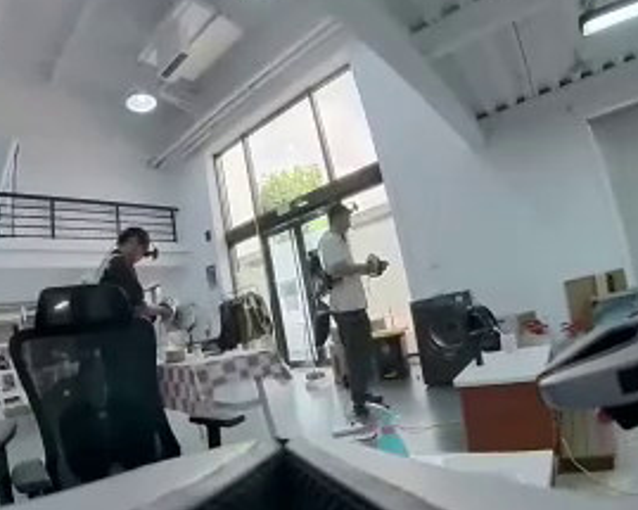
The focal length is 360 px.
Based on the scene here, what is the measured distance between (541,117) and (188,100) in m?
5.552

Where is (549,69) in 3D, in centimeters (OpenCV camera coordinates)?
(228.1, -179.6, 305.5)

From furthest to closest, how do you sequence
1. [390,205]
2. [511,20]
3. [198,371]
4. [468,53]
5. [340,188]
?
[340,188] > [390,205] > [468,53] > [511,20] > [198,371]

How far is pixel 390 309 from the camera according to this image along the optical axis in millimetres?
4852

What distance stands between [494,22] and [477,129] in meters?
1.715

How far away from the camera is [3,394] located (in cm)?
445.8

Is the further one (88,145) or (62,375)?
(88,145)

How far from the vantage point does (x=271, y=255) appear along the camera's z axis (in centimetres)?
605.7

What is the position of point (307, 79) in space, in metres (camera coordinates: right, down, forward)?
(-0.149, -2.900, 5.600)

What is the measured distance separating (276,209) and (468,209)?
3115mm

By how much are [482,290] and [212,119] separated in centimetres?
503.7

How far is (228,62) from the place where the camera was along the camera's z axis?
5.629m

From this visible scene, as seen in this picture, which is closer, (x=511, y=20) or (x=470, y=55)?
(x=511, y=20)

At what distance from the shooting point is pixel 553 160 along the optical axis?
358.9 cm

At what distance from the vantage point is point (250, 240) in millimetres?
6227

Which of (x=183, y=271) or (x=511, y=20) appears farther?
(x=183, y=271)

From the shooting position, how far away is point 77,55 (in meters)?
4.823

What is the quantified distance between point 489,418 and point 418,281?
3005mm

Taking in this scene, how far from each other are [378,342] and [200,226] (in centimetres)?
405.8

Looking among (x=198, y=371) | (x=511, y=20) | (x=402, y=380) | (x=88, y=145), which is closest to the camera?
(x=198, y=371)

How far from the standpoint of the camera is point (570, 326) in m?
3.214

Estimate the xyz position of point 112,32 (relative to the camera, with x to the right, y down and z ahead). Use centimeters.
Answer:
(-319.1, -362.9, 463.3)

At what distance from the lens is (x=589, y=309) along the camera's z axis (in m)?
3.292
